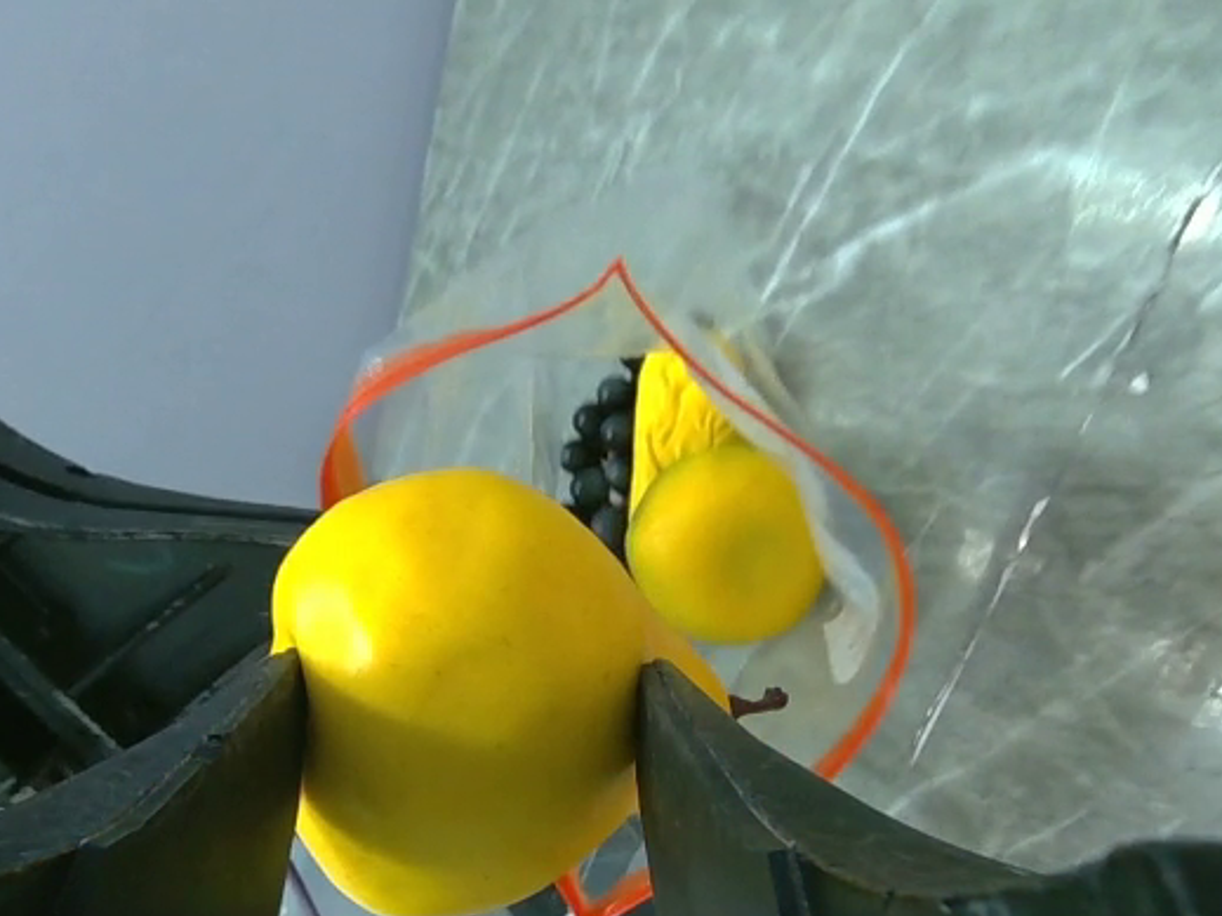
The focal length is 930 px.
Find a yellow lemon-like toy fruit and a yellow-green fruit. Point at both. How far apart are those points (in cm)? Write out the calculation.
Yellow lemon-like toy fruit: pixel (724, 559), depth ≈ 32.7 cm
Yellow-green fruit: pixel (472, 636), depth ≈ 13.0 cm
Offset across the image ≈ 8.3 cm
Depth offset = 32.7 - 13.0 = 19.7 cm
Straight-line distance = √(offset across the image² + depth offset²) = √(8.3² + 19.7²) = 21.4 cm
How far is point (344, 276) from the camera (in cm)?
69.7
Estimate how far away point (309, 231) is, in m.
0.670
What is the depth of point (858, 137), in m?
0.348
